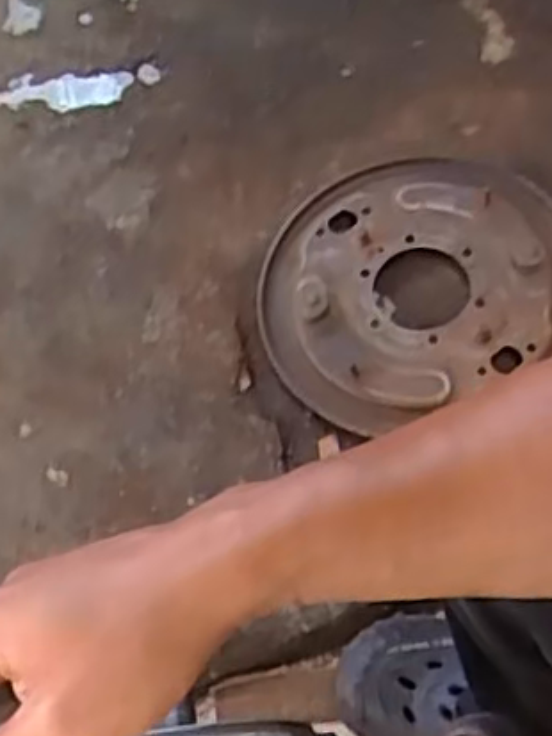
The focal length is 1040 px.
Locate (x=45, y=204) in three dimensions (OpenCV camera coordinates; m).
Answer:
(-0.230, -0.162, 1.076)

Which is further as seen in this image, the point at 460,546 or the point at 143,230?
the point at 143,230

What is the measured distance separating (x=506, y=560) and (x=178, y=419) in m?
0.61

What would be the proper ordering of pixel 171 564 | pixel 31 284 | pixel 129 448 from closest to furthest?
pixel 171 564, pixel 129 448, pixel 31 284

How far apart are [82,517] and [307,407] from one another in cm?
22.6

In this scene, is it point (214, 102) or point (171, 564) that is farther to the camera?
point (214, 102)

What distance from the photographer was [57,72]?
1.15m

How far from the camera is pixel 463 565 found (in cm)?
36.2

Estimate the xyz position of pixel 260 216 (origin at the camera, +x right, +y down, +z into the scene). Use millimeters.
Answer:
(-13, -144, 1015)

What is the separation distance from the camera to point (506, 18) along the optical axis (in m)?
1.00

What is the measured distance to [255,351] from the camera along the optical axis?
3.111 ft

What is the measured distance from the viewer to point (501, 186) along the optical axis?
3.084 feet

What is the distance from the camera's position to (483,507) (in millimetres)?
355

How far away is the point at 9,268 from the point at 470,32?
50.5 centimetres

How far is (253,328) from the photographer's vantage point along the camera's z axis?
95.8cm

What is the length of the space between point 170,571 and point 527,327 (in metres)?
0.60

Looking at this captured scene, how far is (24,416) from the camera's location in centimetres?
97.8

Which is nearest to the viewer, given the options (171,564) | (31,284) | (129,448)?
(171,564)

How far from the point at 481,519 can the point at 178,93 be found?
2.703 feet

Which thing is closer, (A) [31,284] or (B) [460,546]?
(B) [460,546]

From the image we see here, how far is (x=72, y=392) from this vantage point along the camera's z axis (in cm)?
98.3

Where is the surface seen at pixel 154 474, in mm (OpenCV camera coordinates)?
(-109, 98, 942)

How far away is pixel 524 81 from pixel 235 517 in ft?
2.45
